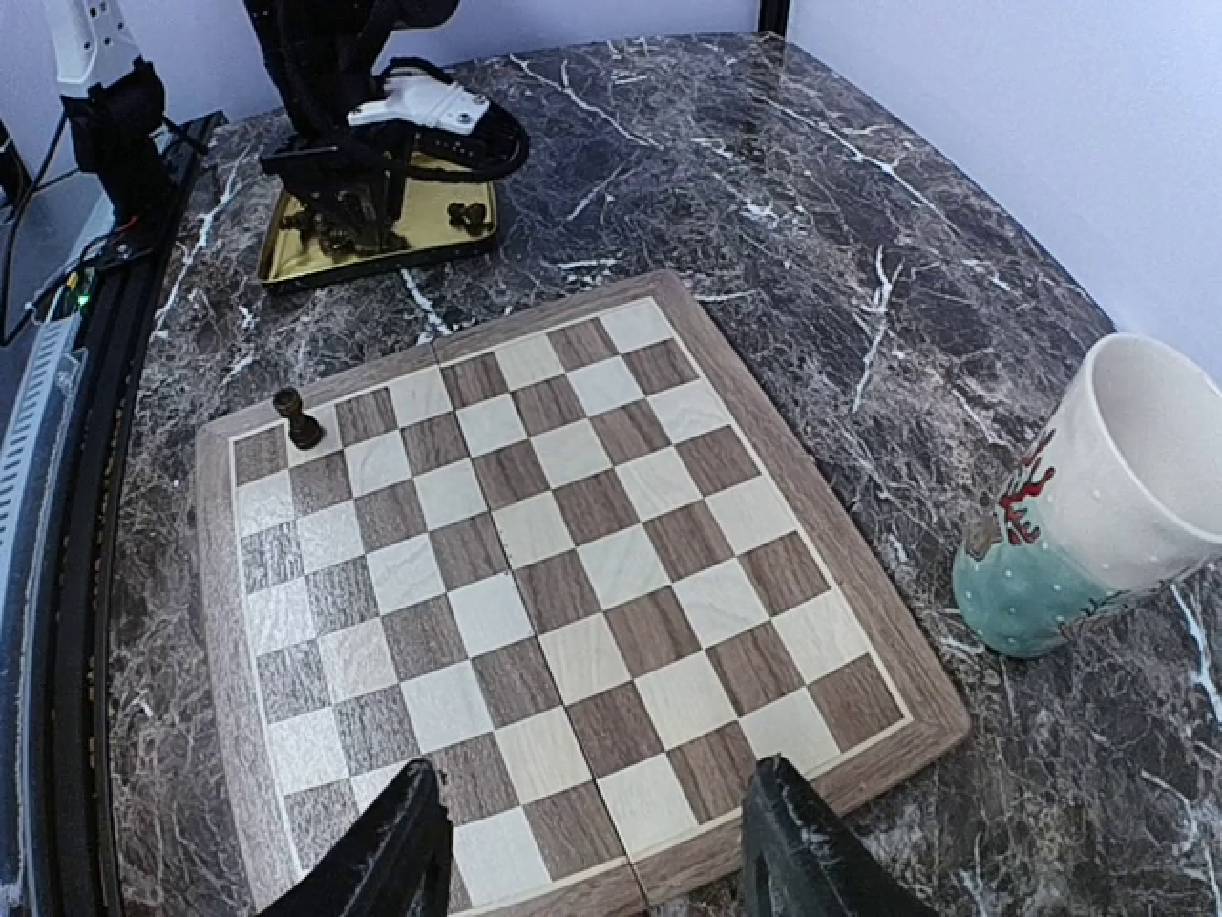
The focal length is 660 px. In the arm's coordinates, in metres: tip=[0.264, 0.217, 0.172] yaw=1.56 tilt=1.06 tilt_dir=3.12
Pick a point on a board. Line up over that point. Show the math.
Board: pixel (558, 568)
Going straight down, the gripper lands at: (593, 834)
Error right in the image ≈ -0.014 m
Error up in the image ≈ 0.107 m
Image right, in the arm's axes = (cos(yaw), sin(yaw)) = (cos(1.56), sin(1.56)) = (0.011, 1.000)
Image up, in the arm's axes = (-sin(yaw), cos(yaw)) = (-1.000, 0.011)
Move = error right · image right + error up · image up = -0.014 · (0.011, 1.000) + 0.107 · (-1.000, 0.011) = (-0.107, -0.013) m
New position = tip + move = (0.264, 0.217) + (-0.107, -0.013) = (0.157, 0.204) m
Distance to move = √((-0.107)² + (-0.013)²) = 0.108 m
Lined up before the move (within 0.02 m)? 0.108 ≥ 0.02, so no
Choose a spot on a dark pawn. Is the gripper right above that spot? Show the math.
Dark pawn: pixel (308, 430)
Going straight down, the gripper lands at: (593, 834)
Error right in the image ≈ -0.140 m
Error up in the image ≈ 0.174 m
Image right, in the arm's axes = (cos(yaw), sin(yaw)) = (cos(1.56), sin(1.56)) = (0.011, 1.000)
Image up, in the arm's axes = (-sin(yaw), cos(yaw)) = (-1.000, 0.011)
Move = error right · image right + error up · image up = -0.140 · (0.011, 1.000) + 0.174 · (-1.000, 0.011) = (-0.176, -0.138) m
New position = tip + move = (0.264, 0.217) + (-0.176, -0.138) = (0.088, 0.079) m
Distance to move = √((-0.176)² + (-0.138)²) = 0.224 m
Lined up (within 0.02 m)? 0.224 ≥ 0.02, so no
